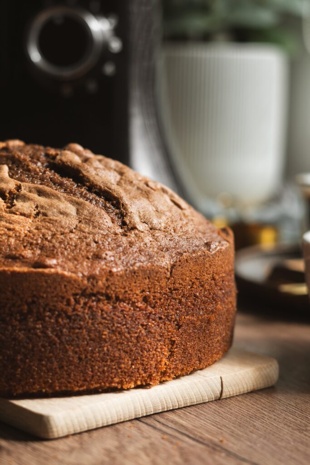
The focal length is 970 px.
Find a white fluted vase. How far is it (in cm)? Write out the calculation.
Position in the image: (225, 119)
Edge pixels: (214, 45), (238, 204)
Size in the image = √((238 - 214)² + (204 - 45)²) = 161 px
Actual size ≈ 16.5 cm
Distance from the camera = focal length × actual size / size in the image = 970 × 16.5 / 161 = 99.4 cm
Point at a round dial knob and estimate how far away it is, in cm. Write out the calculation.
Position in the image: (64, 42)
Edge pixels: (26, 46), (103, 37)
Size in the image = √((103 - 26)² + (46 - 37)²) = 78 px
Actual size ≈ 5.8 cm
Distance from the camera = focal length × actual size / size in the image = 970 × 5.8 / 78 = 72.1 cm
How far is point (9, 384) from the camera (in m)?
0.513
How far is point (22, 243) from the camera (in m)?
0.520
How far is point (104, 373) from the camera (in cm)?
52.0
